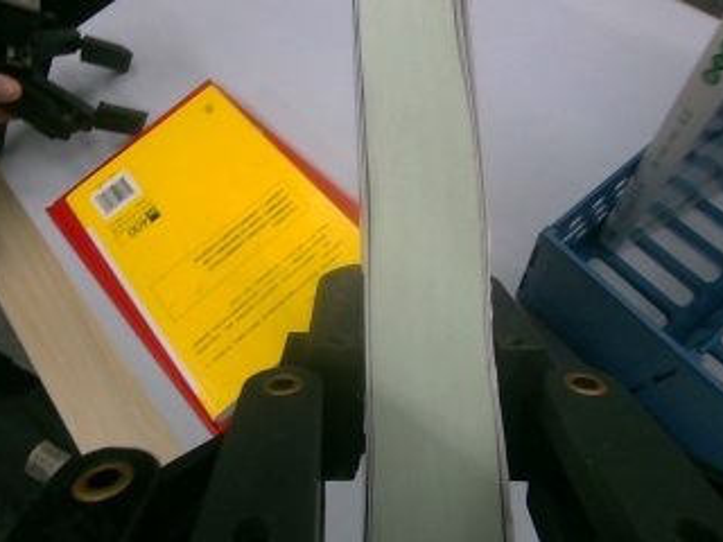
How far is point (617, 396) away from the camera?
0.07m

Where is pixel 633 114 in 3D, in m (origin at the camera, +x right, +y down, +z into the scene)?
(0.200, -0.116, 0.360)

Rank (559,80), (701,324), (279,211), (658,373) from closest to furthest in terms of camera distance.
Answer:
(658,373), (701,324), (279,211), (559,80)

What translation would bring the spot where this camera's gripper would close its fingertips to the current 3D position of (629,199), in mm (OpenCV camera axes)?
(141, -46, 161)

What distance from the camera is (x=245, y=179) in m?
0.35

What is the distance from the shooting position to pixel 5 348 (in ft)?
3.70

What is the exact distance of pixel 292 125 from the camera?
0.40 metres

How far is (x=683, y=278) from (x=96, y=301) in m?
0.41

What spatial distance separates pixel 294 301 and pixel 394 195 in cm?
24.1

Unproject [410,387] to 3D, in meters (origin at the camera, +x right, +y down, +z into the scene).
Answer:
(0.007, 0.017, 0.072)

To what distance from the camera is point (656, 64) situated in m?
0.37

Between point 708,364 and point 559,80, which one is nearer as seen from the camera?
point 708,364

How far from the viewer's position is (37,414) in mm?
452

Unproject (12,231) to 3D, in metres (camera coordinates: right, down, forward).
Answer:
(-0.311, -0.035, 0.432)

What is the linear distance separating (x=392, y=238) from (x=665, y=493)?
0.05 meters

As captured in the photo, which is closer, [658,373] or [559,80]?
[658,373]

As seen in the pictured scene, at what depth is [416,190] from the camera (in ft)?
0.26

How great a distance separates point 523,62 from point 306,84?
17.9cm

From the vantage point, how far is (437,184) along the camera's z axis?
7.9cm

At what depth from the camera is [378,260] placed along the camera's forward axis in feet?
0.25

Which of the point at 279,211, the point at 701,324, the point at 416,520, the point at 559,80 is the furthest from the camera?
the point at 559,80

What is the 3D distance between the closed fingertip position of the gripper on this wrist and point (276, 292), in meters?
0.21

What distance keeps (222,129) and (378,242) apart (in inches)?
13.14

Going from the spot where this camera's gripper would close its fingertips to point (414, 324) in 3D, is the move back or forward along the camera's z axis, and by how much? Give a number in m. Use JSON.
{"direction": "back", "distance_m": 0.038}

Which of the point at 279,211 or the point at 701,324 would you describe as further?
the point at 279,211

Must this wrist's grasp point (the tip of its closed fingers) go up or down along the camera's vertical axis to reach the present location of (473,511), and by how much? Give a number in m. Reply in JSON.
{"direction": "down", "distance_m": 0.026}
